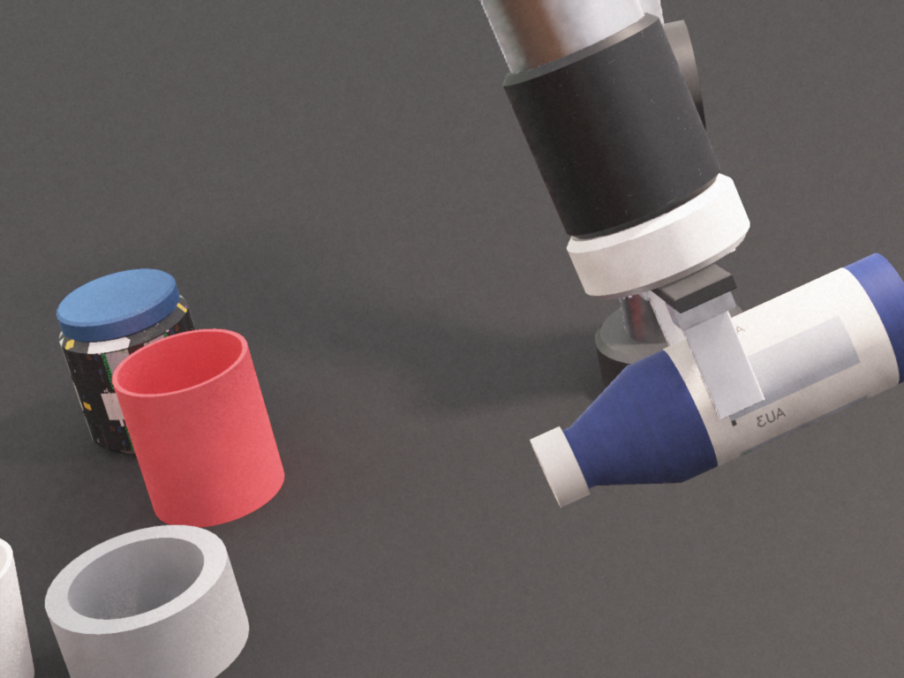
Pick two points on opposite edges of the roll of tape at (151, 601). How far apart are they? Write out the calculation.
True size ≈ 10.5 cm
Edges: (45, 601), (241, 601)
Size in pixels = 241 - 45 = 196 px
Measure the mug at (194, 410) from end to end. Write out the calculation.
True size ≈ 12.5 cm
Edges: (170, 335), (231, 520)
Size in pixels = √((231 - 170)² + (520 - 335)²) = 195 px
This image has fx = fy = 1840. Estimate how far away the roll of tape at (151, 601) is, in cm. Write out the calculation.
Depth = focal length · true size / size in pixels = 1840 · 10.5 / 196 = 98.6 cm
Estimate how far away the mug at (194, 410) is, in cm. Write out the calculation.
Depth = focal length · true size / size in pixels = 1840 · 12.5 / 195 = 117.9 cm
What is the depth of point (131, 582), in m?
1.041
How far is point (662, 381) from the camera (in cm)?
72.5
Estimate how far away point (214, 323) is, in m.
1.397
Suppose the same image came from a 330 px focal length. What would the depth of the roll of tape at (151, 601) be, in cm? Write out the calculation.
Depth = focal length · true size / size in pixels = 330 · 10.5 / 196 = 17.7 cm
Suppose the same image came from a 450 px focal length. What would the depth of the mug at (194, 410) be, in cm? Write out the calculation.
Depth = focal length · true size / size in pixels = 450 · 12.5 / 195 = 28.8 cm
